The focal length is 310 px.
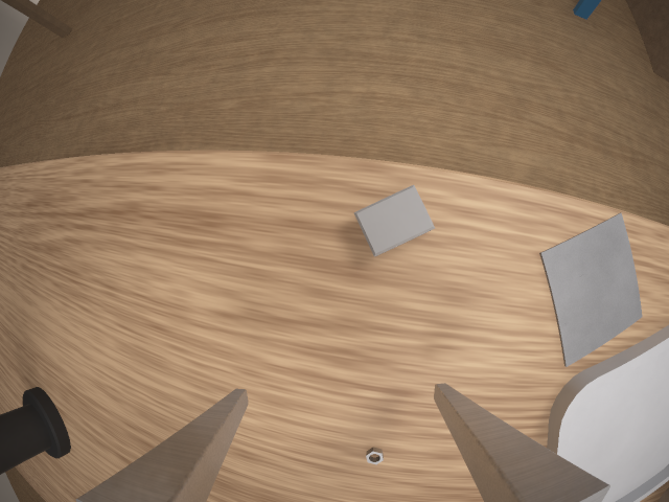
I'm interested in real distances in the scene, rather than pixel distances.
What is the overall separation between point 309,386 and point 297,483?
0.080 m

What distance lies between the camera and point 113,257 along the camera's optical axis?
0.190 metres

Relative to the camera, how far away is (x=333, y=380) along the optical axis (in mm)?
162

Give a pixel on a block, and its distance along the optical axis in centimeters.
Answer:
[394, 221], 14.3 centimeters

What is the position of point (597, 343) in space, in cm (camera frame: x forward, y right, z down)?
(13.5, 16.4, 5.8)

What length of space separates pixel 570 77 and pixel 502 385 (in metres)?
1.179

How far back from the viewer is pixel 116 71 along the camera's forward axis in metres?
1.038

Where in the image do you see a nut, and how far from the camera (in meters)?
[374,459], 0.155 meters

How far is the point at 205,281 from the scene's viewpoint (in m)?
0.176

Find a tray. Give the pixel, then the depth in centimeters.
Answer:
(618, 419), 12.7 centimeters

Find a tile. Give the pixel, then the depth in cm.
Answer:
(593,288), 13.7 cm

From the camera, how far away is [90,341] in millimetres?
195

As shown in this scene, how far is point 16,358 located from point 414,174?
502 mm

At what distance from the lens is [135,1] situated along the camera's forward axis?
41.74 inches

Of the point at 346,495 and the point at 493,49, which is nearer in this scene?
the point at 346,495

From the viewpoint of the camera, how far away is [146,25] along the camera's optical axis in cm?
102.3

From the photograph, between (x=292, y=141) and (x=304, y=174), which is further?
(x=292, y=141)

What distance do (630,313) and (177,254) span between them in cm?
30.2

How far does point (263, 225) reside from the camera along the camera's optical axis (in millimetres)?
170

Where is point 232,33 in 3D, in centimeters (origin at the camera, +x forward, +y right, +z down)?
(93.4, -39.6, -84.3)

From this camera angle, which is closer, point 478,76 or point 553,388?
point 553,388
